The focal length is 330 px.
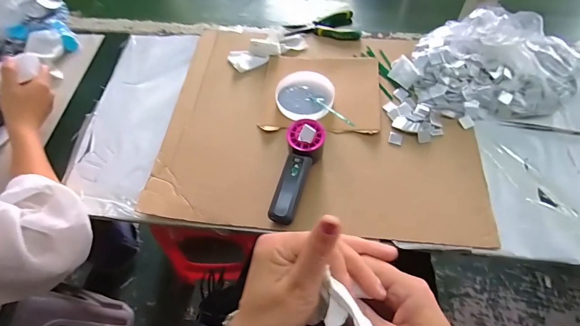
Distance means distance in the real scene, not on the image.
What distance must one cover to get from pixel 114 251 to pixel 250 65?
981 millimetres

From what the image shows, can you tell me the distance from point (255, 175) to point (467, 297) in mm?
972

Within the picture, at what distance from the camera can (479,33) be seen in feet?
1.773

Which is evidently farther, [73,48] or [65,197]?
[73,48]

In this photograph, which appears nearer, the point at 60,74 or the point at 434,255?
the point at 60,74

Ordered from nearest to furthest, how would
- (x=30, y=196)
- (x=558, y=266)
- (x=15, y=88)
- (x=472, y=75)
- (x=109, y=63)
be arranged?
(x=30, y=196) < (x=15, y=88) < (x=472, y=75) < (x=109, y=63) < (x=558, y=266)

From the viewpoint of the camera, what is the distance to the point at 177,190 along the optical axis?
0.504 meters

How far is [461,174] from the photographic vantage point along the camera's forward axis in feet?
1.687

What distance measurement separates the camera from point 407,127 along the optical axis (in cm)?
54.7

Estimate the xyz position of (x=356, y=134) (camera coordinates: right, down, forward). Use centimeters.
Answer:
(11.1, -4.7, 55.2)

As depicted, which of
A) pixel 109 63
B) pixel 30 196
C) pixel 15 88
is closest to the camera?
pixel 30 196

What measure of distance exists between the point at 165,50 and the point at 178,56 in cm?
3.0

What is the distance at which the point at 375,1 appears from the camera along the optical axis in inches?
44.88

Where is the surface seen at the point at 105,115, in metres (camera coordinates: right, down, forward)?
(-0.332, -0.086, 0.599)

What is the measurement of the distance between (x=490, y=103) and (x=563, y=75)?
127 mm

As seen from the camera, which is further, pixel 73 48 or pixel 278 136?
pixel 73 48

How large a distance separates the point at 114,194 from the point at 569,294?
137.7 centimetres

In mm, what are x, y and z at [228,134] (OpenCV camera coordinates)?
(-105, -49, 566)

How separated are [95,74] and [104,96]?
6.9cm

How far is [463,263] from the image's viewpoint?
1149mm

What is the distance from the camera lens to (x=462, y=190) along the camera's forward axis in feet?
1.646

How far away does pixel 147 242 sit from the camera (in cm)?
120.9

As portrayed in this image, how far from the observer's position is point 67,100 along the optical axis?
2.066ft
